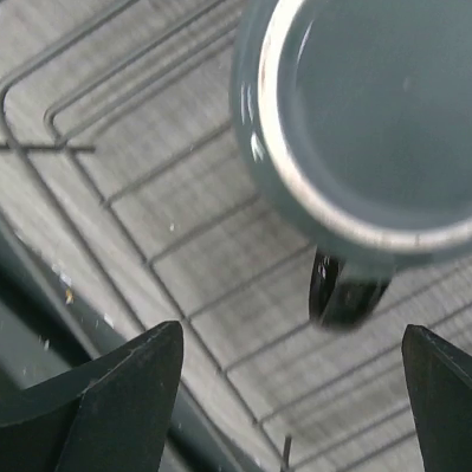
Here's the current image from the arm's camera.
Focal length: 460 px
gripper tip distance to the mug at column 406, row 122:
7 cm.
